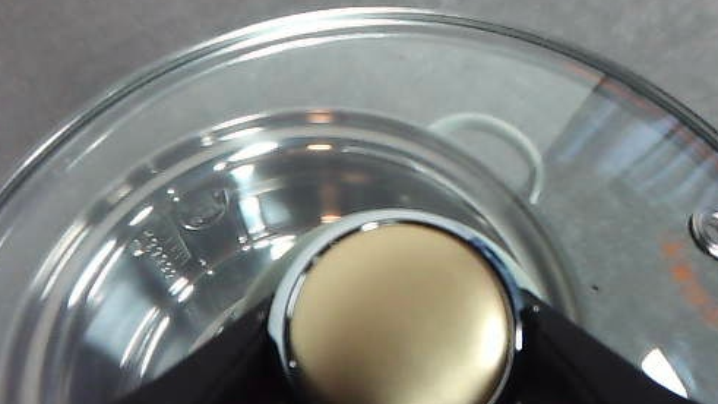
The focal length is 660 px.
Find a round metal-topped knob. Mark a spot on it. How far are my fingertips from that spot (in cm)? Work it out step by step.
Where the fingertips would meet: at (398, 313), depth ≈ 13.3 cm
Round metal-topped knob: at (402, 328), depth ≈ 10.2 cm
Ahead = object depth - fingertip depth = 10.2 - 13.3 = -3.1 cm
Right of the fingertips ≈ 0.1 cm
Down from the fingertips ≈ -0.4 cm
Total distance = √(ahead² + right² + down²) = √((-3.1)² + 0.1² + (-0.4)²) = 3.1 cm
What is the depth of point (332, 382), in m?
0.098
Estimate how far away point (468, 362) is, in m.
0.100
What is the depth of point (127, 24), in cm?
55.0
